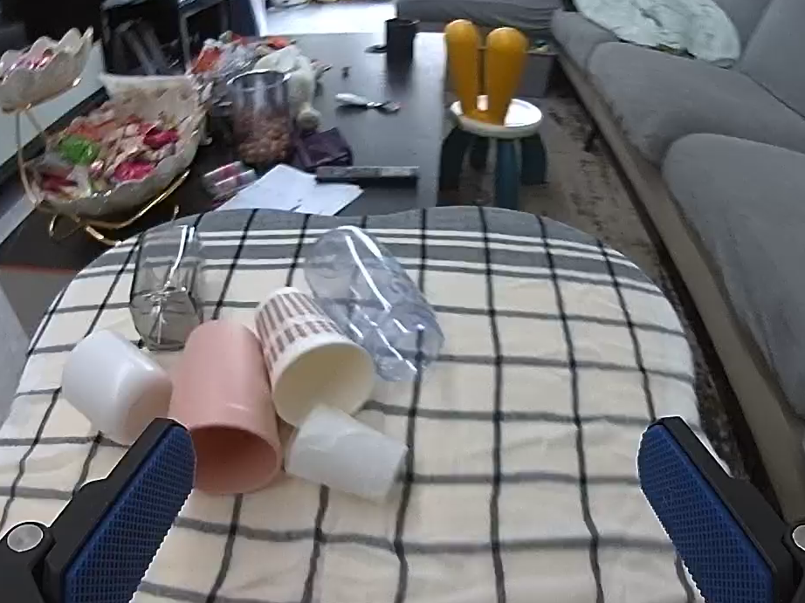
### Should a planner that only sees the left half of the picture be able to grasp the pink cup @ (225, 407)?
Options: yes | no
yes

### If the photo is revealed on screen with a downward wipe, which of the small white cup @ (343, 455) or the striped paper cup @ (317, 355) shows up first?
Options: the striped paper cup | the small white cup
the striped paper cup

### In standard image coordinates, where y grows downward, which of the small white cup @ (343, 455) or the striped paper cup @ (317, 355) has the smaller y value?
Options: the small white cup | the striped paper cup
the striped paper cup

